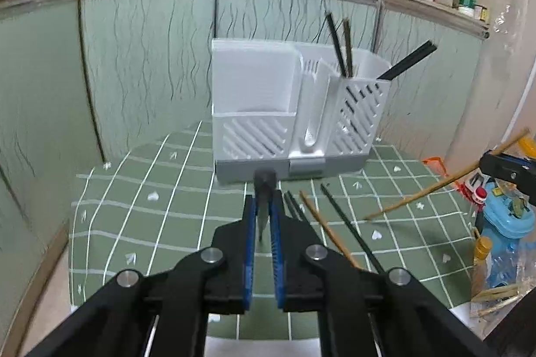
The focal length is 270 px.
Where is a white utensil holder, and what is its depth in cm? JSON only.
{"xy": [285, 114], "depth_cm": 32.9}
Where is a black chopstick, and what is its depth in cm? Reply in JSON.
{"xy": [418, 55], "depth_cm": 28.8}
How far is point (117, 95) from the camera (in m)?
0.780
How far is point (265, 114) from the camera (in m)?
0.324
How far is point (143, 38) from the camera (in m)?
0.687
